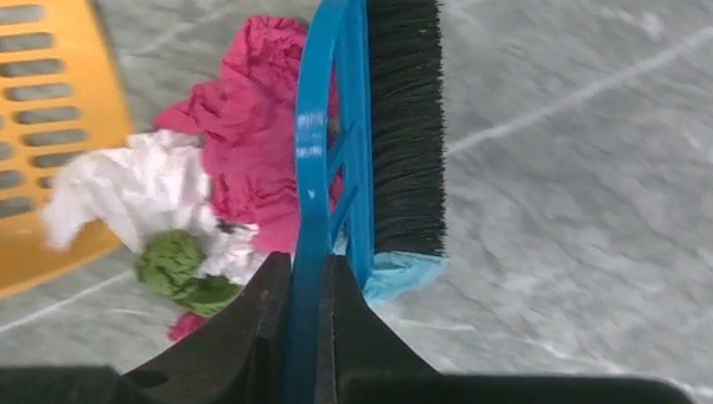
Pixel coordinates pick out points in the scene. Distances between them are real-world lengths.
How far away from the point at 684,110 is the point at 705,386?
0.14 metres

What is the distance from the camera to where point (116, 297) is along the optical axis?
0.24 m

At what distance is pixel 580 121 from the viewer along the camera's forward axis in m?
0.21

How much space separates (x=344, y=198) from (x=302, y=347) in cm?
5.1

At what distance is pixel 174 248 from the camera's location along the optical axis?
20.5 cm

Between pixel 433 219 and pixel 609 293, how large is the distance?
0.299 ft

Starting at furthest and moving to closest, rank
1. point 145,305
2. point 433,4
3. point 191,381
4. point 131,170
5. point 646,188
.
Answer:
point 145,305 → point 646,188 → point 131,170 → point 433,4 → point 191,381

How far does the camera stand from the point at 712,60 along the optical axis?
199mm

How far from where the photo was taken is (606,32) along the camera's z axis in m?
0.19

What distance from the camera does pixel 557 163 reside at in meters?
0.22

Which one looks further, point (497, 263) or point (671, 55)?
point (497, 263)

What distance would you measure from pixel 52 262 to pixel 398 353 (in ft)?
0.54

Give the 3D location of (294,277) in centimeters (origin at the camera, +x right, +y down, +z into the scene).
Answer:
(-1.2, 1.5, 12.0)

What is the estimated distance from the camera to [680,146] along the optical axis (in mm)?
216

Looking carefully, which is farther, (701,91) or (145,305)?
(145,305)

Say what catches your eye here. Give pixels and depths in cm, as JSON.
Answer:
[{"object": "blue hand brush", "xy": [354, 112], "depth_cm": 16.2}]

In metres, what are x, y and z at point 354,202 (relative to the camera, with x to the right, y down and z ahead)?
(-0.001, 0.000, 0.167)

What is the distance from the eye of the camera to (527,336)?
0.857 ft
